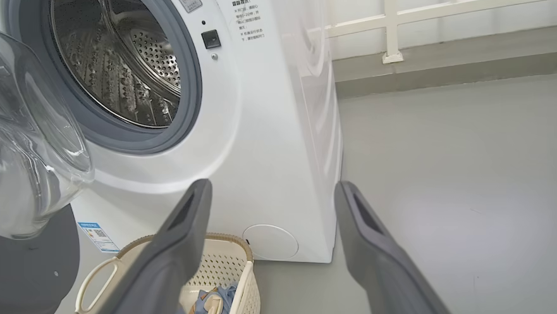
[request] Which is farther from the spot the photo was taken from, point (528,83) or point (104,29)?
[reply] Point (528,83)
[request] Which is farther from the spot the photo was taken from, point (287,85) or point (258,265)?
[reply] Point (258,265)
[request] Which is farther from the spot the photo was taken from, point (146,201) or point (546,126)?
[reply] Point (546,126)
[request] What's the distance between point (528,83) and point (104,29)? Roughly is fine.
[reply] Around 1.17 meters
